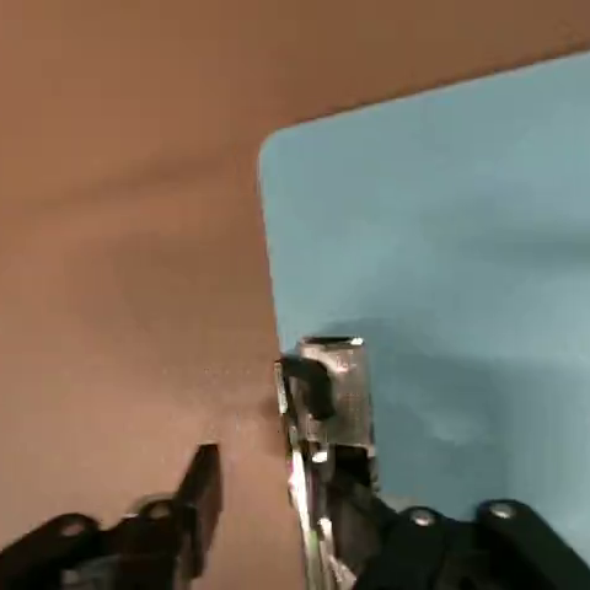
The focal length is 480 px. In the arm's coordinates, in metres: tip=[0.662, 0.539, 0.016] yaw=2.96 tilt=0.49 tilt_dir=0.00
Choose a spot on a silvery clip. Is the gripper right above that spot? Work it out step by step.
Silvery clip: pixel (333, 370)
Spot straight below the gripper: (292, 445)
Offset right in the picture ~ 0.020 m
Offset up in the picture ~ 0.035 m
Picture right, in the arm's axes = (cos(yaw), sin(yaw)) = (cos(2.96), sin(2.96)) = (-0.984, 0.181)
Picture up, in the arm's axes = (-sin(yaw), cos(yaw)) = (-0.181, -0.984)
Move = offset right * picture right + offset up * picture up = 0.020 * (-0.984, 0.181) + 0.035 * (-0.181, -0.984) = (-0.026, -0.031) m
New position = tip + move = (0.662, 0.539) + (-0.026, -0.031) = (0.636, 0.508) m
Distance to move = sqrt((-0.026)**2 + (-0.031)**2) = 0.040 m
Lined up (within 0.02 m)? 0.040 >= 0.02, so no
